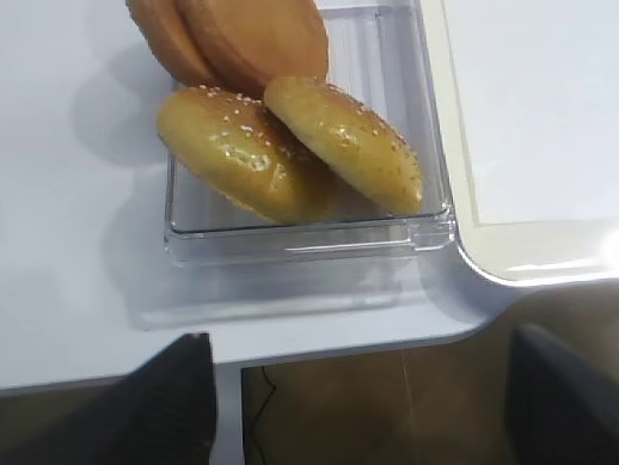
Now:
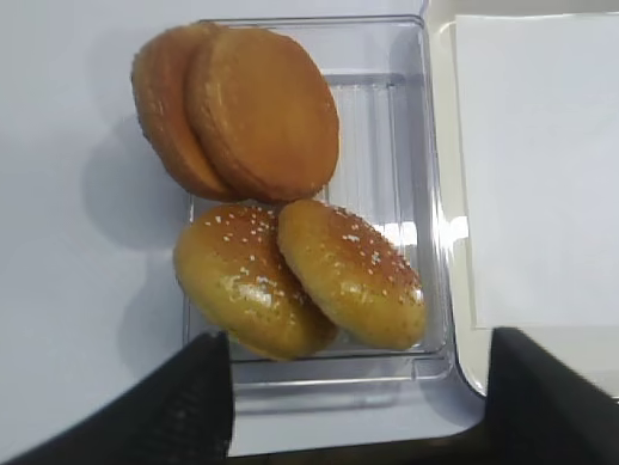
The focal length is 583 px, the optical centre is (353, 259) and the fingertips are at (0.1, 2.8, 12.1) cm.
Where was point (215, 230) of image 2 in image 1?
[199, 91]
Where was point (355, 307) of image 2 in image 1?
[344, 141]
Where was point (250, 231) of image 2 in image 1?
[235, 97]
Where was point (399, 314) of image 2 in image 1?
[393, 159]
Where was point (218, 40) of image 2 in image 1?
out of view
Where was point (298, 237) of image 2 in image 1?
[283, 88]
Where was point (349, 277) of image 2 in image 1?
[337, 115]
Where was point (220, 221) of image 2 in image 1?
[205, 88]
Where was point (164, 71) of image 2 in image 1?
out of view
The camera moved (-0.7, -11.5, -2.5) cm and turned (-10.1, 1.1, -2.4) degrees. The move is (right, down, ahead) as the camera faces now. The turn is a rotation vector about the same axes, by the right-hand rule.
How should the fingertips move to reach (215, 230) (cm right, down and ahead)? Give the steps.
In image 1: (199, 91)
Lens distortion: small
Without the rotation = (199, 91) rotated by (10.1, -1.1, 2.4) degrees = (185, -36)
Disparity in y = -36 - 230 = -266 px
Pixels from centre = -36 - 259 = -295 px
Depth = (focal length · move down - pixels from centre · move ahead) / disparity = (583 · (-11.5) - (-295) · (-2.5)) / (-266) = (-6704.5 - 737.5) / (-266) = -7442 / (-266) = 28.0 cm
Right of the camera = (x - centre x) · depth / focal length = (215 - 353) · 28.0 / 583 = -6.6 cm
Down from the camera = (y - centre y) · depth / focal length = (230 - 259) · 28.0 / 583 = -1.4 cm
Offset = (right, down, depth) - fingertips = (-6.6, -1.4, 28.0) - (0.1, 2.8, 12.1) = (-6.7, -4.2, 15.9) cm
If I closed now, would that point be between the fingertips? no
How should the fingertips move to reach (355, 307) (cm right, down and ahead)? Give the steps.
In image 1: (344, 141)
Lens distortion: small
Without the rotation = (344, 141) rotated by (10.1, -1.1, 2.4) degrees = (339, 28)
Disparity in y = 28 - 307 = -279 px
Pixels from centre = 28 - 259 = -231 px
Depth = (focal length · move down - pixels from centre · move ahead) / disparity = (583 · (-11.5) - (-231) · (-2.5)) / (-279) = (-6704.5 - 577.5) / (-279) = -7282 / (-279) = 26.1 cm
Right of the camera = (x - centre x) · depth / focal length = (355 - 353) · 26.1 / 583 = 0.1 cm
Down from the camera = (y - centre y) · depth / focal length = (307 - 259) · 26.1 / 583 = 2.1 cm
Offset = (right, down, depth) - fingertips = (0.1, 2.1, 26.1) - (0.1, 2.8, 12.1) = (0.0, -0.7, 14.0) cm
If I closed now, would that point be between the fingertips? no
